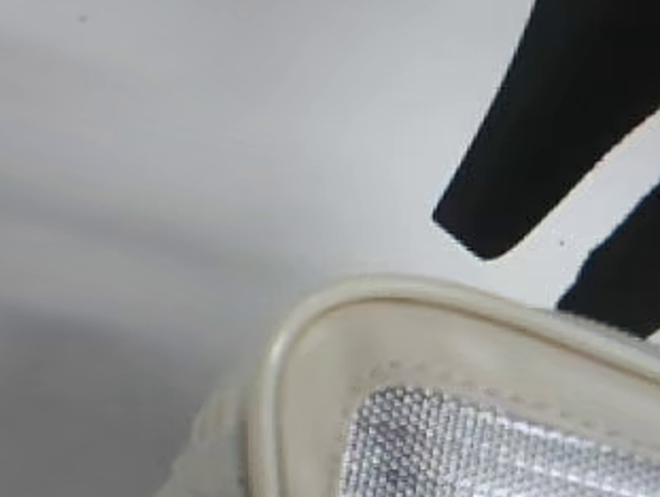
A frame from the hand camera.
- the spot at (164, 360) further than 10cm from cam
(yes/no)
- yes
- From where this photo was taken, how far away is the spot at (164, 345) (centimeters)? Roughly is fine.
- roughly 27cm
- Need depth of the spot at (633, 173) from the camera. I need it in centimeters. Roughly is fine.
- roughly 35cm
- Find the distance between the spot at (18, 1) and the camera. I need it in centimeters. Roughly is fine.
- roughly 29cm
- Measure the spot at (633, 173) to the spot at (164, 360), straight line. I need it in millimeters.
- roughly 171mm
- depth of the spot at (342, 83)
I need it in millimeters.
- roughly 321mm
